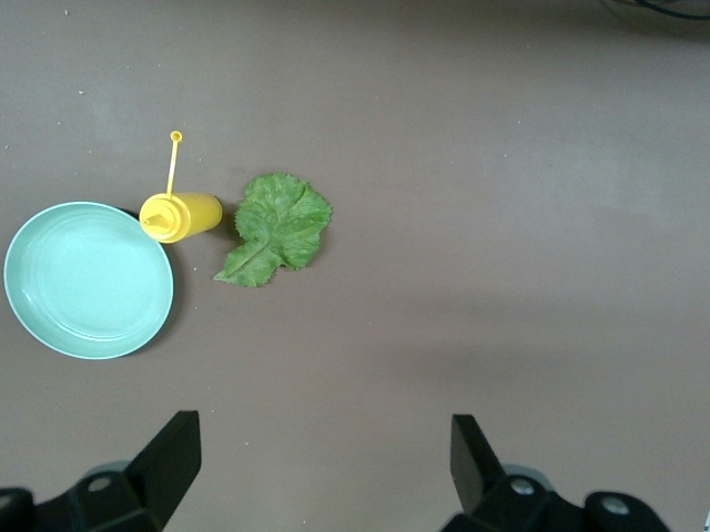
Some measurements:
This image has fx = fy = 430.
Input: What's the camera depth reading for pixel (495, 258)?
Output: 57.7 cm
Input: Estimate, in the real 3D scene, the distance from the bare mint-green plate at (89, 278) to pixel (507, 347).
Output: 56.0 cm
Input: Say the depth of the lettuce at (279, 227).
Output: 53.8 cm
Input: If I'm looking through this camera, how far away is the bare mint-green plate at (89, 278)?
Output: 53.8 cm
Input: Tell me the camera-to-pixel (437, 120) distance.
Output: 54.5 cm
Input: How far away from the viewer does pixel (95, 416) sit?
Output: 57.6 cm
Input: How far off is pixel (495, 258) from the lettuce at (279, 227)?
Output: 28.9 cm
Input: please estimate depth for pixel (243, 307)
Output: 56.5 cm
